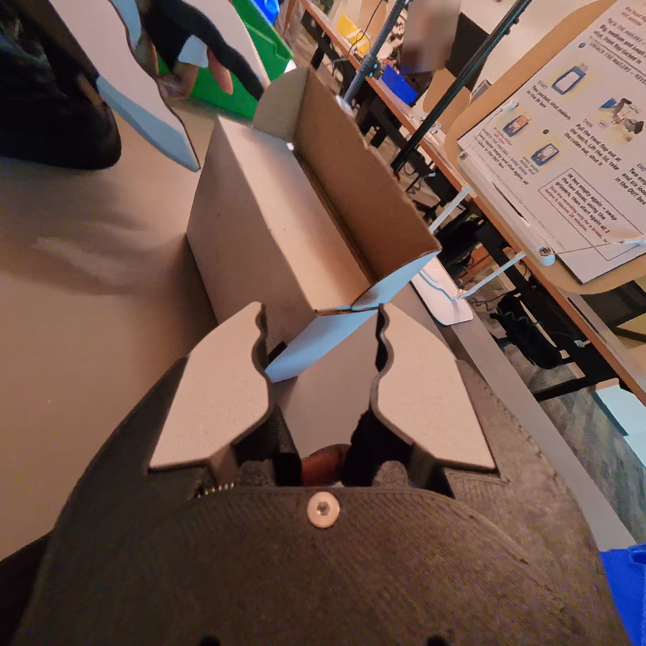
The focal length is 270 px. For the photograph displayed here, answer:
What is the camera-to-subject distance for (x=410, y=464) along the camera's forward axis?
66 millimetres

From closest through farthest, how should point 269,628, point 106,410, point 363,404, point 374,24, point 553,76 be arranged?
point 269,628 → point 106,410 → point 363,404 → point 553,76 → point 374,24

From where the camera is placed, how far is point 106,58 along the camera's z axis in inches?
5.42

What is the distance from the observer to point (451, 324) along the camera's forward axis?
467 millimetres

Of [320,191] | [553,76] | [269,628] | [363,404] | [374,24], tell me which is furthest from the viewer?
[374,24]

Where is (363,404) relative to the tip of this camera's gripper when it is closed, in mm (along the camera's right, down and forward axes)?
(39, 86, 115)

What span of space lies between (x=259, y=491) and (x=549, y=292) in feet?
5.568

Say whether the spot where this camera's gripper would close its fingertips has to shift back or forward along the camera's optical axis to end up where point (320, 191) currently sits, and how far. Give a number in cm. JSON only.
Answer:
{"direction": "forward", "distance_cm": 4.4}

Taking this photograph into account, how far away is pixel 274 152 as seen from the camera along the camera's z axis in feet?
0.613

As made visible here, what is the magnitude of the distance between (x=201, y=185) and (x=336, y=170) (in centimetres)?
10.5

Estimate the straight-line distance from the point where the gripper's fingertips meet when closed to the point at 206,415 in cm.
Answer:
8.6

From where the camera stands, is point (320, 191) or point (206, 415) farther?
point (320, 191)

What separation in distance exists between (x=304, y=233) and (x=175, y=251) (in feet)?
0.444

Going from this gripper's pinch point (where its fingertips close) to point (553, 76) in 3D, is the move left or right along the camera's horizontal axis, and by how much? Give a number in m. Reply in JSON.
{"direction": "right", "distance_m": 0.315}

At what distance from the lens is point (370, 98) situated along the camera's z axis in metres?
2.057

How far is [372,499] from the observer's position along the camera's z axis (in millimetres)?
52

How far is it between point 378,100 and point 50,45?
235.2 cm

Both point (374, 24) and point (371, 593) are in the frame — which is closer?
point (371, 593)

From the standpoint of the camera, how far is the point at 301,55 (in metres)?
3.713

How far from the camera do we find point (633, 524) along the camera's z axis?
2.185 metres

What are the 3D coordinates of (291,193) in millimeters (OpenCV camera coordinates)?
(-20, -82, 172)

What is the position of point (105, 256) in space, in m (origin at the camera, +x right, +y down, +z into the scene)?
(-0.155, -0.047, 0.193)

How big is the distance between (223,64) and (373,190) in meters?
0.144

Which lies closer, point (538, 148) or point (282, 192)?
point (282, 192)

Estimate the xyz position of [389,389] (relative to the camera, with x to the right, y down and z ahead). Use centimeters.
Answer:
(2.0, 2.0, 8.0)

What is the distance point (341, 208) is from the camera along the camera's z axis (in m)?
0.178

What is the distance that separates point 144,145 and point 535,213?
0.483m
